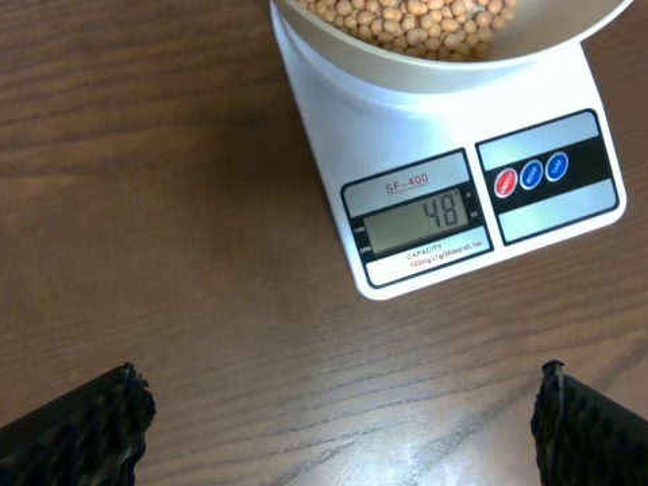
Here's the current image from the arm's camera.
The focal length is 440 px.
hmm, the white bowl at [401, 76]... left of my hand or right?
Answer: right
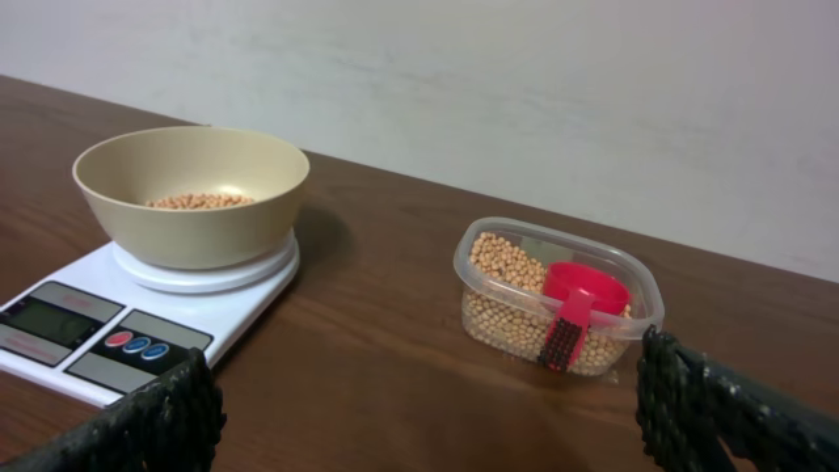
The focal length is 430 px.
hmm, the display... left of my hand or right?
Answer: left
